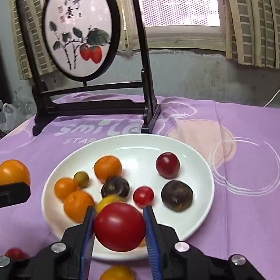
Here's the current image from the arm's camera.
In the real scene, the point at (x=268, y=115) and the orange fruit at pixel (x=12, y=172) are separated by 55.6 cm, point to point.
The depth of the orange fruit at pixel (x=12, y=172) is 13.7 cm.
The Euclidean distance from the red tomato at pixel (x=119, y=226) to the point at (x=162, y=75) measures 102.6 cm.
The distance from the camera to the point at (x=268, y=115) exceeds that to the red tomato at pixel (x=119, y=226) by 33.3 cm.
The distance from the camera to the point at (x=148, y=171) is 31.8 cm.
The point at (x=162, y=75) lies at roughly 102.5 cm from the camera.
